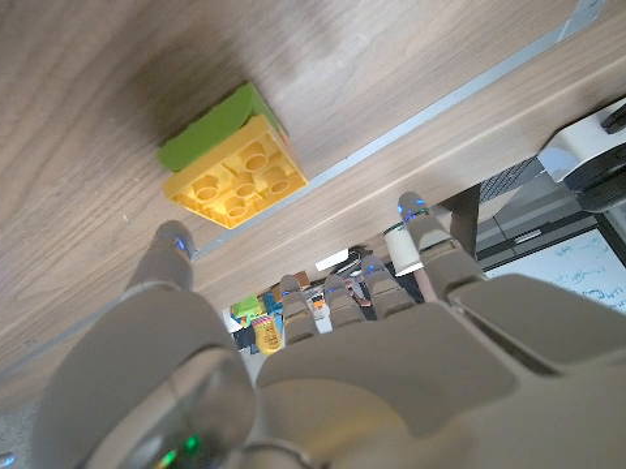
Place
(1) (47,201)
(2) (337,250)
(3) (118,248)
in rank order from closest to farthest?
(1) (47,201) → (3) (118,248) → (2) (337,250)

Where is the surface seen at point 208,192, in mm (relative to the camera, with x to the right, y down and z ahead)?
(-61, -22, 160)

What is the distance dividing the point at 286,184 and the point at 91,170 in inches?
4.41

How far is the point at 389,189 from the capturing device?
1.169 feet

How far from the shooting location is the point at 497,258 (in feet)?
6.231

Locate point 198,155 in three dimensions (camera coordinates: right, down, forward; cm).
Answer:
(-5.9, -3.7, 14.4)

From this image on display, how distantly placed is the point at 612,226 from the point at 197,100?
89.49 inches

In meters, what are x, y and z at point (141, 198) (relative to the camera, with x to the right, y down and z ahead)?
(-0.119, -0.023, 0.185)

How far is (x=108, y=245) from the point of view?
8.48 inches

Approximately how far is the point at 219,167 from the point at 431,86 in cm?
15.7

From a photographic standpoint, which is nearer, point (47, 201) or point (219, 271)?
point (47, 201)

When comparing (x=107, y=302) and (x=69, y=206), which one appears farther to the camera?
(x=107, y=302)

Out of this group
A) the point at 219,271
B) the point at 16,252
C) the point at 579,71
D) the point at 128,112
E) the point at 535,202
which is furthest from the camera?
the point at 535,202

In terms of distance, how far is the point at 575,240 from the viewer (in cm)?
178.5

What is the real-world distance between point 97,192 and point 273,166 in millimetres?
111

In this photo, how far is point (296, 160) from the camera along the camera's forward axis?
0.584 feet

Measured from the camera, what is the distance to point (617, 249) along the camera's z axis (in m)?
1.726

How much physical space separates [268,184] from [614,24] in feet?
0.905

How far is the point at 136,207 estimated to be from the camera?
191 mm

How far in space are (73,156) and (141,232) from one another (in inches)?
3.58

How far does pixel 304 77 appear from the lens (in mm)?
160

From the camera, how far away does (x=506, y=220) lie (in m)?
2.018

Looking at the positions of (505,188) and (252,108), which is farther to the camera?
(505,188)
